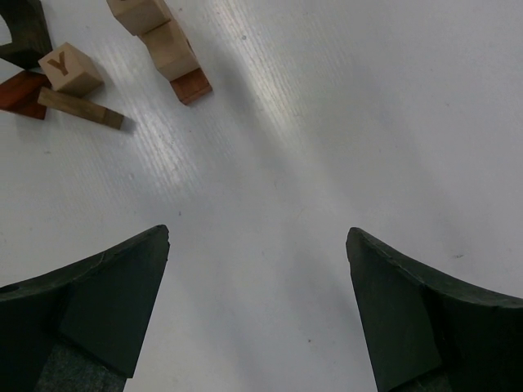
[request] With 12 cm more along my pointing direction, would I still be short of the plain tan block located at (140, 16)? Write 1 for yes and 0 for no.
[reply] 1
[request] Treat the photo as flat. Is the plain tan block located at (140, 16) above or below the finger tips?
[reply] above
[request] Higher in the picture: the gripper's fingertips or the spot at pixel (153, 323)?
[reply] the gripper's fingertips
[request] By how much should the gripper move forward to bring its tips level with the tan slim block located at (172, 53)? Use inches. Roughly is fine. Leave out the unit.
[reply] 6
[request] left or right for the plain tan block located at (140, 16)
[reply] left
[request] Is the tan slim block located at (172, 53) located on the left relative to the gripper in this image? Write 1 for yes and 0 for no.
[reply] 1
